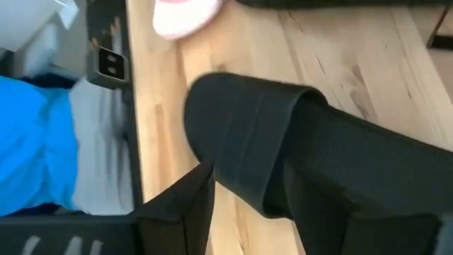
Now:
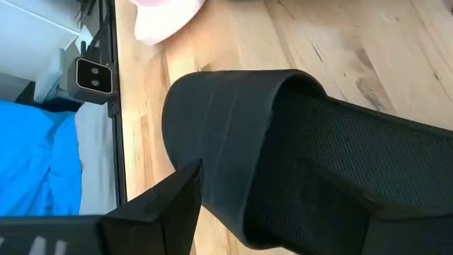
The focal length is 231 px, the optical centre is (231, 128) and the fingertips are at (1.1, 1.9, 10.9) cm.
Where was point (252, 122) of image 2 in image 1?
[274, 125]
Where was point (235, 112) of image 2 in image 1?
[260, 115]
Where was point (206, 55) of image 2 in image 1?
[221, 55]
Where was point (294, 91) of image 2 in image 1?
[304, 100]
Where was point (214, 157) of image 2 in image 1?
[239, 151]
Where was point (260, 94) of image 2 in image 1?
[282, 104]
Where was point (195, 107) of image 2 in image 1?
[221, 106]
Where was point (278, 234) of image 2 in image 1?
[285, 207]
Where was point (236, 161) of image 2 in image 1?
[260, 154]
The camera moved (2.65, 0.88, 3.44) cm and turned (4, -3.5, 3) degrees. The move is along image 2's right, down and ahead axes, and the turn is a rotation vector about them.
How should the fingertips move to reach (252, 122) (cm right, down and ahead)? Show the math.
Match in image 1: (274, 125)
Lens distortion: small
With the camera's turn undone = (274, 125) rotated by (-4, 3.5, -3) degrees = (289, 139)
Parallax in x = 289 - 252 = 37 px
Pixels from centre = 289 - 231 = 58 px
Depth = (focal length × move right - pixels from centre × move ahead) / parallax = (231 × 2.65 - 58 × 3.44) / 37 = (612.15 - 199.52) / 37 = 412.63 / 37 = 11.2 cm
Right of the camera = (x - centre x) × depth / focal length = (252 - 231) × 11.2 / 231 = 1.0 cm
Down from the camera = (y - centre y) × depth / focal length = (122 - 128) × 11.2 / 231 = -0.3 cm
Offset = (right, down, depth) - fingertips = (1.0, -0.3, 11.2) - (1.1, 1.9, 10.9) = (-0.1, -2.2, 0.3) cm
Between the fingers? no
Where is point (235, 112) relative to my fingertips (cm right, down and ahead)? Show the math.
Match in image 1: (260, 115)
Lens distortion: small
With the camera's turn undone = (260, 115) rotated by (-4, 3.5, -3) degrees = (274, 129)
Parallax in x = 274 - 235 = 39 px
Pixels from centre = 274 - 231 = 43 px
Depth = (focal length × move right - pixels from centre × move ahead) / parallax = (231 × 2.65 - 43 × 3.44) / 39 = (612.15 - 147.92) / 39 = 464.23 / 39 = 11.9 cm
Right of the camera = (x - centre x) × depth / focal length = (235 - 231) × 11.9 / 231 = 0.2 cm
Down from the camera = (y - centre y) × depth / focal length = (112 - 128) × 11.9 / 231 = -0.8 cm
Offset = (right, down, depth) - fingertips = (0.2, -0.8, 11.9) - (1.1, 1.9, 10.9) = (-0.9, -2.7, 1.0) cm
Between the fingers? no
